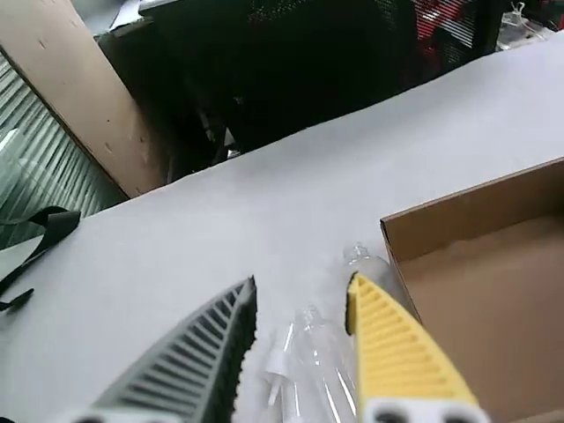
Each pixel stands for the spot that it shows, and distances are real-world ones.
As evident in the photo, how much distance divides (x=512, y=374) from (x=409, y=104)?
334mm

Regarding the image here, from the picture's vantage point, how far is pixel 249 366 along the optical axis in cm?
30.3

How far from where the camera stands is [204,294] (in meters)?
0.368

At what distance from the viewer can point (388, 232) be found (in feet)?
0.975

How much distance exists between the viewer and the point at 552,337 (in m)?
0.250

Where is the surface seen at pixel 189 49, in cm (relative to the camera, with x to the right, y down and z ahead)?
(-12.0, -20.8, 51.2)

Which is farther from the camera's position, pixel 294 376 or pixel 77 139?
pixel 77 139

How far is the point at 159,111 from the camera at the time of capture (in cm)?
160.6

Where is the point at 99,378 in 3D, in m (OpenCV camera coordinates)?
(-0.156, 0.141, 0.338)

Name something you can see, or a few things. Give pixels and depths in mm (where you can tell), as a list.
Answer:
- clear bottle [312, 370]
- box [476, 255]: 308 mm

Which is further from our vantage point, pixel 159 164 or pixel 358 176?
pixel 159 164

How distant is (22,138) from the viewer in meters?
0.841

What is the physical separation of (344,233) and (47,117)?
33.40 inches

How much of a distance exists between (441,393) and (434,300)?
0.748ft

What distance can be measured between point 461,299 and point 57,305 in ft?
1.287

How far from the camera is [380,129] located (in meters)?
0.466

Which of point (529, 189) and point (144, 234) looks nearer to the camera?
point (529, 189)

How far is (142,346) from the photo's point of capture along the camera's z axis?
0.347 meters
